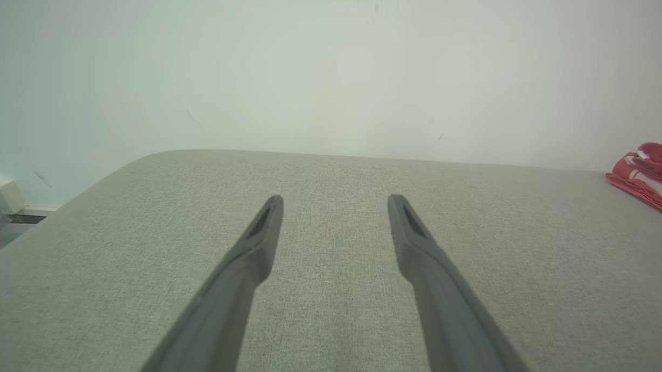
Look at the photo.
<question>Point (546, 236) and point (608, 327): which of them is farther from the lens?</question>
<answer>Point (546, 236)</answer>
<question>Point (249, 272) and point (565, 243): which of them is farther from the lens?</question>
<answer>Point (565, 243)</answer>
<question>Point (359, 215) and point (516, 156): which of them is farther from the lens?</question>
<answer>Point (516, 156)</answer>
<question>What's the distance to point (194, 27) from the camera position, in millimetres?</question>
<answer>Around 531 mm</answer>
